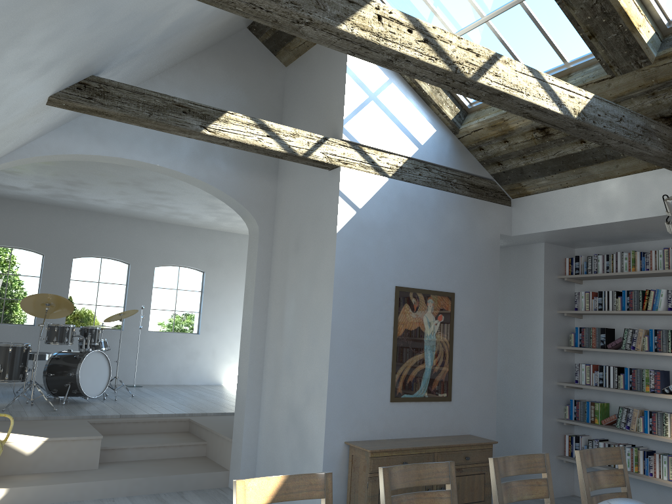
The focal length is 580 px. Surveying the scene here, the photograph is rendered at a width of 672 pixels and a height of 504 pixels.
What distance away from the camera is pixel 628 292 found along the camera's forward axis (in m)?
6.03

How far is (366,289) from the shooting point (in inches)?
205

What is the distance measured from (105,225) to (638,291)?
8.34 metres

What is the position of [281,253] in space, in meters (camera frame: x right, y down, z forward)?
(-0.56, 0.02, 5.96)

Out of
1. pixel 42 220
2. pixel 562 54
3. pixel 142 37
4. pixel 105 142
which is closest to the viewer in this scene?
pixel 142 37

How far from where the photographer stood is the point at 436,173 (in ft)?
19.0

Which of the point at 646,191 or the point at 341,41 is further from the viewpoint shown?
the point at 646,191

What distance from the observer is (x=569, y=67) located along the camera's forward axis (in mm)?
4888

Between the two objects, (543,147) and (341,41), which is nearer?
(341,41)

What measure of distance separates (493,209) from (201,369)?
6.85 m

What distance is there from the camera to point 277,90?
20.8 feet

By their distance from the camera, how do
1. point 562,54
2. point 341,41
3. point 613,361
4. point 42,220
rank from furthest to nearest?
point 42,220
point 613,361
point 562,54
point 341,41

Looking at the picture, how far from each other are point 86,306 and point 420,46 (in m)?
8.61

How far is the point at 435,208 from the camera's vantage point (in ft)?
18.8

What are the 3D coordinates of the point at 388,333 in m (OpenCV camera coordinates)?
(0.47, 0.74, 5.29)

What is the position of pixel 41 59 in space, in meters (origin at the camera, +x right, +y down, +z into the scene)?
(-1.59, -1.04, 3.13)

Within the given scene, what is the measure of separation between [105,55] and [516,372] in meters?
5.29

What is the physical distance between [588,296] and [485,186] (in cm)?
171

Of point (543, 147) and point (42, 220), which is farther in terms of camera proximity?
point (42, 220)

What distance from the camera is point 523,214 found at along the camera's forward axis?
6.18m

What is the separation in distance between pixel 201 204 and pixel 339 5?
644 centimetres

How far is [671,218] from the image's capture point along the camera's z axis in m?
4.99

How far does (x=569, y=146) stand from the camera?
208 inches
